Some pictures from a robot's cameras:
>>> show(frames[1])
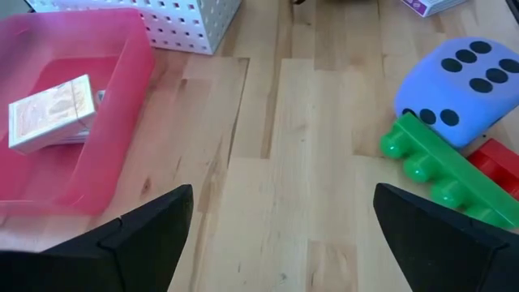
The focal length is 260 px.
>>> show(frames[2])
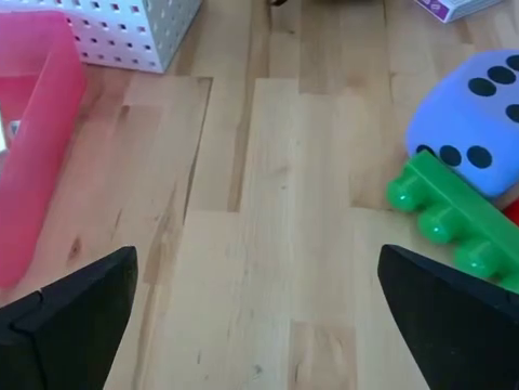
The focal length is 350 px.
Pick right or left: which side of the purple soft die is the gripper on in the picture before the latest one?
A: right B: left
B

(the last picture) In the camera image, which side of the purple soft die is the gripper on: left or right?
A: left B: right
A

